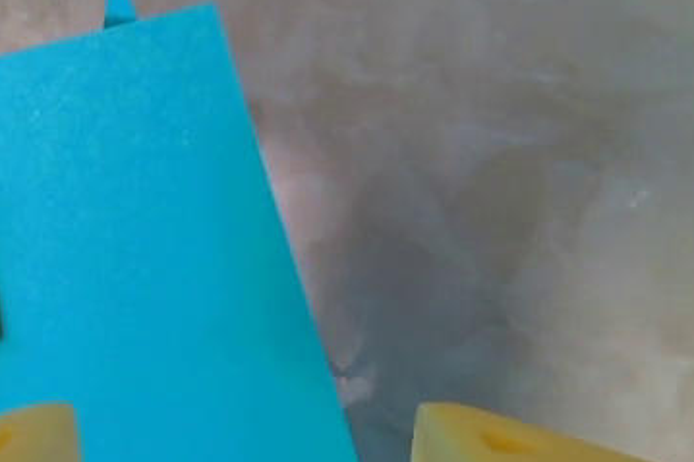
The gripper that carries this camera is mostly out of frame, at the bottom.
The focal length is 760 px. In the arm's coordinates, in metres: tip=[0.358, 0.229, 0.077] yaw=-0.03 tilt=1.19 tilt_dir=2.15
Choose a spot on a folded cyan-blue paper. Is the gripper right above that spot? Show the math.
Folded cyan-blue paper: pixel (145, 319)
Where the gripper would land: (560, 450)
Error right in the picture ≈ -0.026 m
Error up in the picture ≈ 0.019 m
Picture right, in the arm's axes = (cos(yaw), sin(yaw)) = (cos(-0.03), sin(-0.03)) = (1.000, -0.030)
Picture up, in the arm's axes = (-sin(yaw), cos(yaw)) = (0.030, 1.000)
Move = error right · picture right + error up · picture up = -0.026 · (1.000, -0.030) + 0.019 · (0.030, 1.000) = (-0.025, 0.020) m
Goal = tip + move = (0.358, 0.229) + (-0.025, 0.020) = (0.333, 0.249) m
Length of the move = √((-0.025)² + 0.020²) = 0.032 m
Lined up (within 0.02 m)? 0.032 ≥ 0.02, so no
